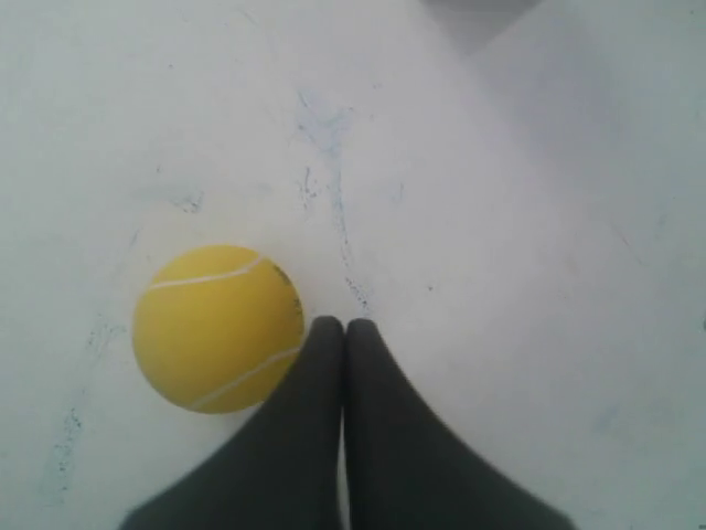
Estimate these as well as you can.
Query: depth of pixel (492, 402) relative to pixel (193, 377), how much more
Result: It's 88 mm farther away.
